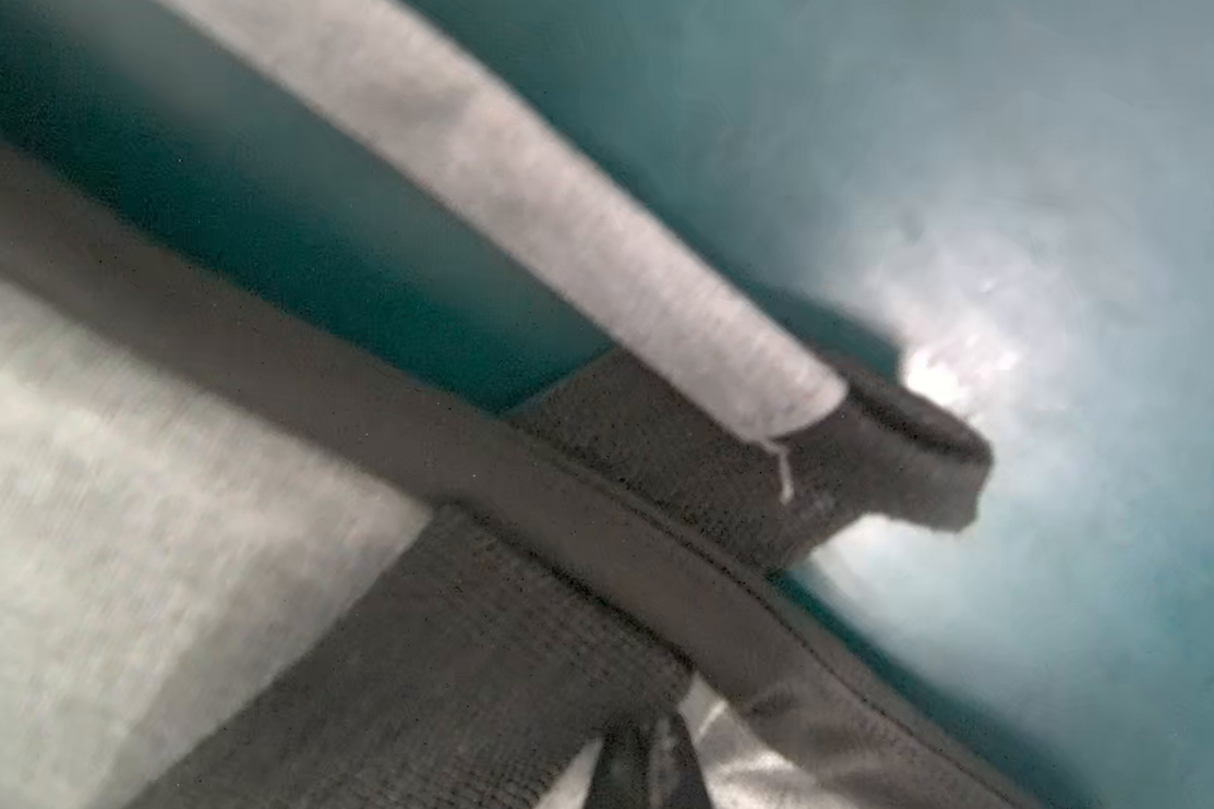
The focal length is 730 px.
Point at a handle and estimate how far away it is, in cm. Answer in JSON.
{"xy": [470, 158], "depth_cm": 9.0}
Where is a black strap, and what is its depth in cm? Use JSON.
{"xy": [412, 727], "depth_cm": 9.0}
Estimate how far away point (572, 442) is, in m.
0.096
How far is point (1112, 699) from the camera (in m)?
0.110
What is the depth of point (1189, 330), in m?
0.094
